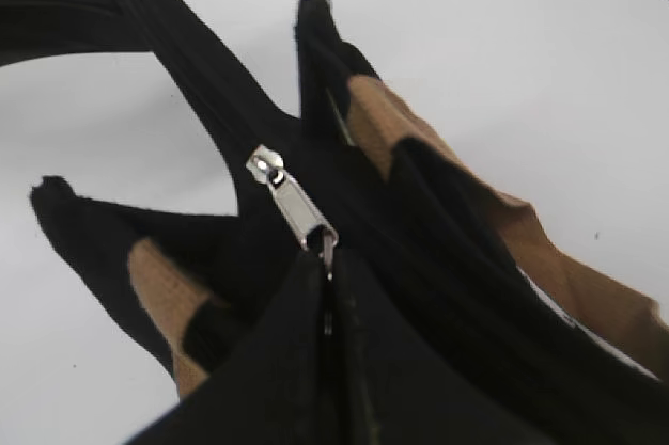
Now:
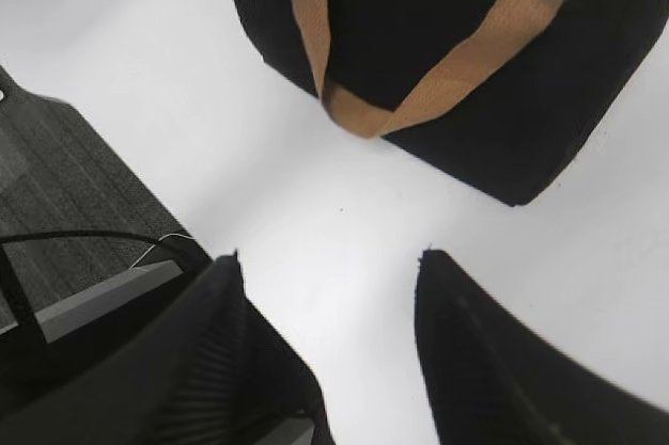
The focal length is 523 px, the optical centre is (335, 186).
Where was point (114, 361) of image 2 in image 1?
on the gripper
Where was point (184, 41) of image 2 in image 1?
[41, 304]
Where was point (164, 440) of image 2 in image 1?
on the gripper
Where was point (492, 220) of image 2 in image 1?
out of view
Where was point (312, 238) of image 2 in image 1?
out of view
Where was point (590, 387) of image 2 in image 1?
on the gripper
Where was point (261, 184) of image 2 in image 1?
out of view
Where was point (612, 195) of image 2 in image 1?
out of view
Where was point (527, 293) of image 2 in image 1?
out of view
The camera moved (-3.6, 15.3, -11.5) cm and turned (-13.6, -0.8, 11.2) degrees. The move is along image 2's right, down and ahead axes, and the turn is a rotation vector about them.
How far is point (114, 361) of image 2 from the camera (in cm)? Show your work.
Same point in image 1: it moves with the camera, so can't triangulate
Depth ~ 7.6 cm
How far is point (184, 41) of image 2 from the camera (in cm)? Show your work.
Same point in image 1: (41, 304)
Lens distortion: small
Corrected for the turn = (41, 304) rotated by (13.6, 0.8, -11.2) degrees = (76, 230)
Parallax in y = 230 - 41 = 189 px
Pixels from centre = 230 - 186 = 44 px
Depth = (focal length * move down - pixels from centre * move ahead) / parallax = (523 * 15.3 - 44 * (-11.5)) / 189 = (8001.9 - (-506)) / 189 = 8507.9 / 189 = 45.0 cm
